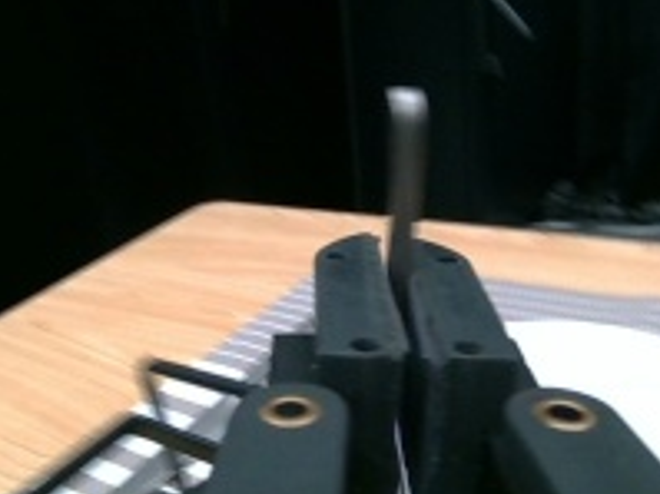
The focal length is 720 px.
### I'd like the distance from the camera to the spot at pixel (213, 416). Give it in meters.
0.376 m from the camera.

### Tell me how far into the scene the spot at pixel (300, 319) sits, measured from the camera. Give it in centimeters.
Around 46.5 cm.

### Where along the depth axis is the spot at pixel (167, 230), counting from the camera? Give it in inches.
Somewhere near 25.8 in.

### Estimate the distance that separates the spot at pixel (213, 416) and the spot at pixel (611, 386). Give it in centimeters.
I'd say 20.0 cm.

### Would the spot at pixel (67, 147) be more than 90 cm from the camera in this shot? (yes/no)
yes

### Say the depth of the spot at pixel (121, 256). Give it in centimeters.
Depth: 61.0 cm.

